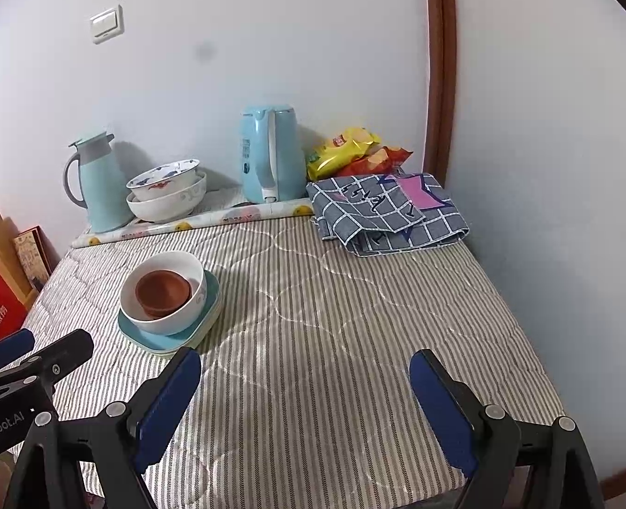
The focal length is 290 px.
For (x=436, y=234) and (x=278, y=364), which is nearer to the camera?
(x=278, y=364)

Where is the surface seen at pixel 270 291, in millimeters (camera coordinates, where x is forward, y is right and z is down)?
(413, -62, 53)

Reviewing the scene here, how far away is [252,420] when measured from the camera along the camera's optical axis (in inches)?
10.25

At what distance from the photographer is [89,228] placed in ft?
2.002

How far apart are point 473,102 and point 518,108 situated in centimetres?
15.6

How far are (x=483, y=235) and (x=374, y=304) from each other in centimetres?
39.3

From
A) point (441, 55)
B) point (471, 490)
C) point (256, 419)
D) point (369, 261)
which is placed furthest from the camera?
point (441, 55)

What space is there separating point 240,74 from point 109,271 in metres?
0.519

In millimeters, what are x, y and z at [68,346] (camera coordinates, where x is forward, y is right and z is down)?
(105, -130, 46)

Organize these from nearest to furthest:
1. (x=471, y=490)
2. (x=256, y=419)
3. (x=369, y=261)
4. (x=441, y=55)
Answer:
(x=471, y=490) → (x=256, y=419) → (x=369, y=261) → (x=441, y=55)

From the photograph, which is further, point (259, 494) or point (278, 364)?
point (278, 364)

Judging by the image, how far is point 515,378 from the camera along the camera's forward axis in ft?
0.896

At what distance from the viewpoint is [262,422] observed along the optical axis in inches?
10.23

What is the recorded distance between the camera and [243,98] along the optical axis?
0.595 meters

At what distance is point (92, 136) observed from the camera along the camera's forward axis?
0.469 meters

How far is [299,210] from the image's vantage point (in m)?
0.559

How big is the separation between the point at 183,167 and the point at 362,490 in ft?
2.376

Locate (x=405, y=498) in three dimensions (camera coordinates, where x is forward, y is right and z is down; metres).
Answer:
(0.187, 0.091, 0.228)

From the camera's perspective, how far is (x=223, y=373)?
0.996 feet

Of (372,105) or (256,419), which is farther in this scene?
(372,105)

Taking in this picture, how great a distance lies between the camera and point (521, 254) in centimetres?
45.9

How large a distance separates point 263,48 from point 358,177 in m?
0.384

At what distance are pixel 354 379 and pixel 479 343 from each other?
178mm
